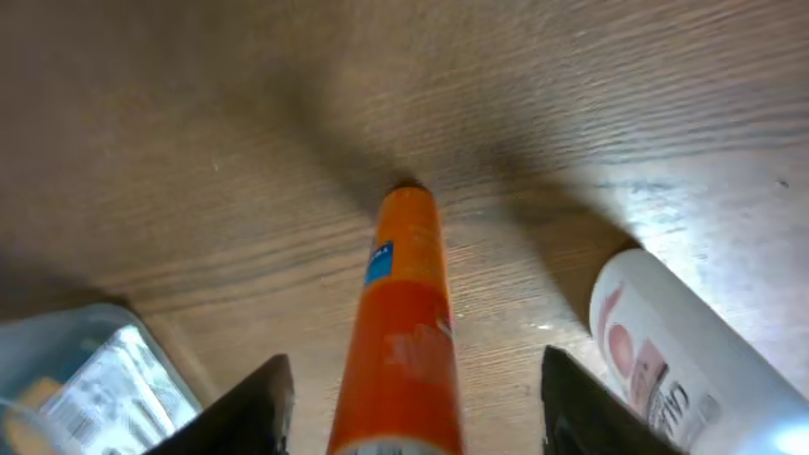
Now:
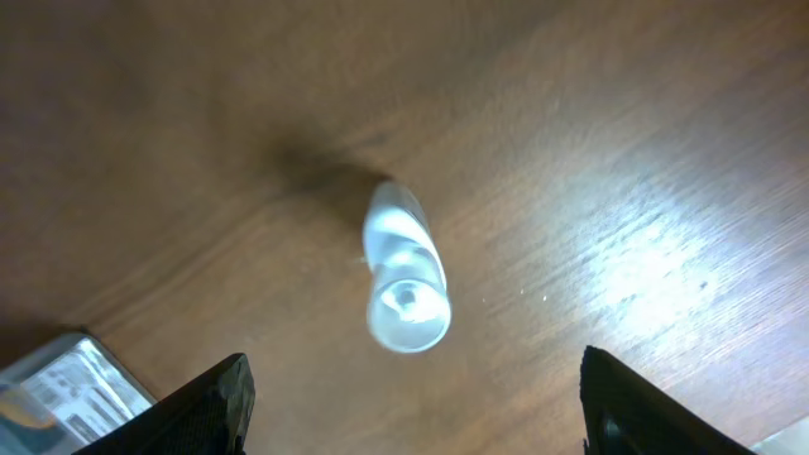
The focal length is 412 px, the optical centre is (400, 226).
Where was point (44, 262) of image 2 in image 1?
[90, 197]
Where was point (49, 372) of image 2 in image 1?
[82, 383]
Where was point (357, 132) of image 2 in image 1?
[632, 164]
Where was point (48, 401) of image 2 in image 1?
[78, 431]
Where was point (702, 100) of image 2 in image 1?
out of view
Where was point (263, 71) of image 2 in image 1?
[544, 22]
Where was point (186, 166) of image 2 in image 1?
[355, 129]
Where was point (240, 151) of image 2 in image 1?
[449, 134]
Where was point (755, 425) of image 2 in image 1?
out of view
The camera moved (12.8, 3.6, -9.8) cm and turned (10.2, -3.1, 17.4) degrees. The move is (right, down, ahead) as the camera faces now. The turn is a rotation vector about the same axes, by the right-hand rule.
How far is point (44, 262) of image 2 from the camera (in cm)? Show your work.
In image 1: (90, 197)
Lens distortion: small
With the camera's turn undone = (90, 197) rotated by (-10.2, 3.1, -17.4) degrees = (133, 359)
Parallax in y = 359 − 262 = 97 px
Pixels from centre = 359 − 226 = 133 px
Depth = (focal length × move down − pixels from centre × move ahead) ÷ parallax = (412 × 3.6 − 133 × (-9.8)) ÷ 97 = (1483.2 − (-1303.4)) ÷ 97 = 2786.6 ÷ 97 = 28.7 cm
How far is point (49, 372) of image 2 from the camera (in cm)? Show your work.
In image 1: (82, 383)
Lens distortion: small
With the camera's turn undone = (82, 383) rotated by (-10.2, 3.1, -17.4) degrees = (160, 560)
Parallax in y = 560 − 372 = 188 px
Pixels from centre = 560 − 226 = 334 px
Depth = (focal length × move down − pixels from centre × move ahead) ÷ parallax = (412 × 3.6 − 334 × (-9.8)) ÷ 188 = (1483.2 − (-3273.2)) ÷ 188 = 4756.4 ÷ 188 = 25.3 cm
